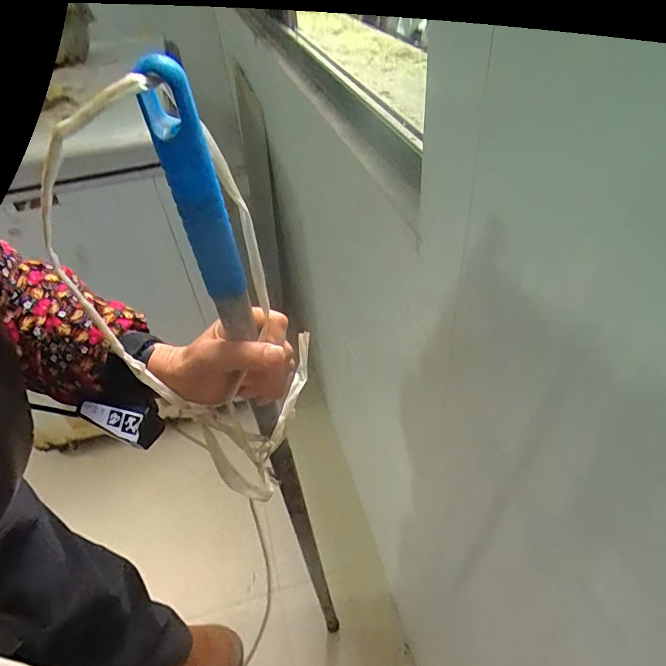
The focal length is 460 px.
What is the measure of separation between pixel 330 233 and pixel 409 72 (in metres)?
0.35

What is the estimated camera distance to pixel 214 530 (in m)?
1.32

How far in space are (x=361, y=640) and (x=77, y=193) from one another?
115.8 cm

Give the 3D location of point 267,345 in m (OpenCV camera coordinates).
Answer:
(-0.049, 0.009, 0.343)

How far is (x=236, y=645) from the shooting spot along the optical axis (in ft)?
3.45

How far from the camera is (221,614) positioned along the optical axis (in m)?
1.11

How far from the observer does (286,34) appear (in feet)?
3.21

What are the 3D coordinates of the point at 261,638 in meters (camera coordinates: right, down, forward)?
(-0.167, 0.711, 1.063)

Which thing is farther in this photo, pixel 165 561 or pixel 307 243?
pixel 165 561

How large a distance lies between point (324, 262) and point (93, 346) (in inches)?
31.30

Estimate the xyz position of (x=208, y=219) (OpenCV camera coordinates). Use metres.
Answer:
(-0.074, -0.067, 0.273)

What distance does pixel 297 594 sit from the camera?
3.653 feet

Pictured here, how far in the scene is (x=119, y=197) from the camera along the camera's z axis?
1.05 meters

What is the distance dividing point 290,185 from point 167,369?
92.6cm

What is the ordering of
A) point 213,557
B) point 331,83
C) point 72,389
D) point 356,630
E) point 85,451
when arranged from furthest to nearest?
point 85,451, point 213,557, point 356,630, point 331,83, point 72,389

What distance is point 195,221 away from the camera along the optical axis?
0.893 feet

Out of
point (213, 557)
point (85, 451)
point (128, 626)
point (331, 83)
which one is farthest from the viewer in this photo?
point (85, 451)

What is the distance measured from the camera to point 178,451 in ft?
4.82

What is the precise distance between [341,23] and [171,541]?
1484 mm

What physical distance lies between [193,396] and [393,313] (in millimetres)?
736

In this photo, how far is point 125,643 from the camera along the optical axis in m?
0.86

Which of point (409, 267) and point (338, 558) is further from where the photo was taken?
point (338, 558)

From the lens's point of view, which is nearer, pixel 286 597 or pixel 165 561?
pixel 286 597
